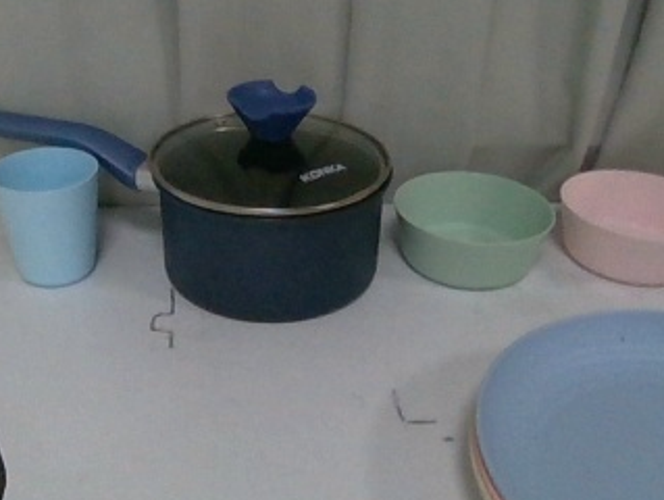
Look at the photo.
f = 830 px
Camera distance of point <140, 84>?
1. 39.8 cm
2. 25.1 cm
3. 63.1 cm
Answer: 3.
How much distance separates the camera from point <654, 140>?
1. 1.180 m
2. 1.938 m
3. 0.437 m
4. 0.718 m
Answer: 4.
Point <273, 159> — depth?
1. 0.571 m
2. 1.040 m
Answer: 1.
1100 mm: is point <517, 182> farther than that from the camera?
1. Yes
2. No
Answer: 2.
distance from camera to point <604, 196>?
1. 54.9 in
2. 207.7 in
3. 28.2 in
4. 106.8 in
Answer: 3.
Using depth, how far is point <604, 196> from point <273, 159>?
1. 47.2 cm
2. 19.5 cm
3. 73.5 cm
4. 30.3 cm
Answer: 4.
